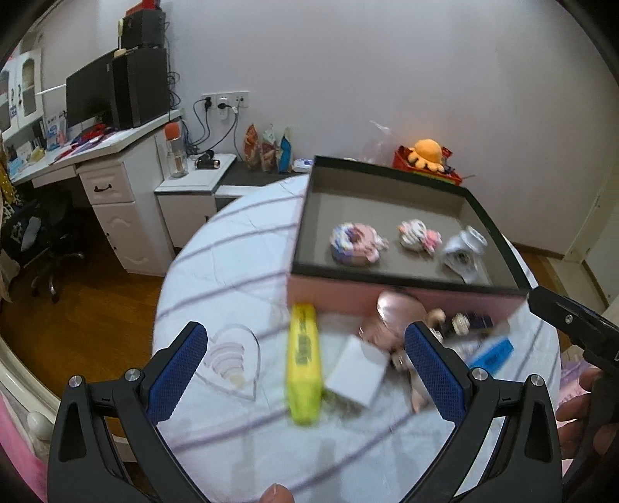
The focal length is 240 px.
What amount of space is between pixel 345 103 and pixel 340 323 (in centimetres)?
111.2

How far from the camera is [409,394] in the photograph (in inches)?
6.46

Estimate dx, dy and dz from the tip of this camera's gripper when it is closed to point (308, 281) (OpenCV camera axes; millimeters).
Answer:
(4, -13, 65)

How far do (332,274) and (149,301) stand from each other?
1.164 m

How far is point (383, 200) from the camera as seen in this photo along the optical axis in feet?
1.235

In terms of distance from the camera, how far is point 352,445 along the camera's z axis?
133mm

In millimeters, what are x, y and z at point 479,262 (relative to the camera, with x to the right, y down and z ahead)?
(263, 13, 287)

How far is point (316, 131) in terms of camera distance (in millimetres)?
1087

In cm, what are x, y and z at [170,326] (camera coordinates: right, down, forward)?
(-12.6, 6.8, 19.2)

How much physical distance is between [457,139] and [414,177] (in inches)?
42.30

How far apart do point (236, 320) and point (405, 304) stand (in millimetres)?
147

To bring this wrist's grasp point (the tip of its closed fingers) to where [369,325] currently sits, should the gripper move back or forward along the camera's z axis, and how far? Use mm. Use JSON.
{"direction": "forward", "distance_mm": 58}

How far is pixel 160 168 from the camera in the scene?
36.27 inches

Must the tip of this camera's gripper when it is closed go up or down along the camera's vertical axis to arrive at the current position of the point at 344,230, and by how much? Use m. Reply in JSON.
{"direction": "up", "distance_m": 0.063}

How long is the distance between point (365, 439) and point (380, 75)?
4.142 ft

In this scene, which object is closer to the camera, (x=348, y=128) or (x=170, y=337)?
(x=170, y=337)

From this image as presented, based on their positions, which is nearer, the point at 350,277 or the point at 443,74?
the point at 350,277

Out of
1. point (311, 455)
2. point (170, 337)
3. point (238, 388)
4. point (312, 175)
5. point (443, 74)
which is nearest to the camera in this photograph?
point (311, 455)

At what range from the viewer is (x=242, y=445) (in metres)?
0.128

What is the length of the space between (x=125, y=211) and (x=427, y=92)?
1.519m

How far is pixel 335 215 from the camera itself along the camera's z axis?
0.332 meters

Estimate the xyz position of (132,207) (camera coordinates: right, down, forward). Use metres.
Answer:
(-0.710, -0.196, 0.785)

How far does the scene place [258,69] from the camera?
0.867m

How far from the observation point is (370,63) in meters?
0.817

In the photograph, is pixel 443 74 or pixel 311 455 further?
pixel 443 74

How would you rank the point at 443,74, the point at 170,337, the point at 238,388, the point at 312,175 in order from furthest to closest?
the point at 443,74, the point at 312,175, the point at 170,337, the point at 238,388

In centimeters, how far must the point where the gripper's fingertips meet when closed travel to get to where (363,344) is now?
7.9
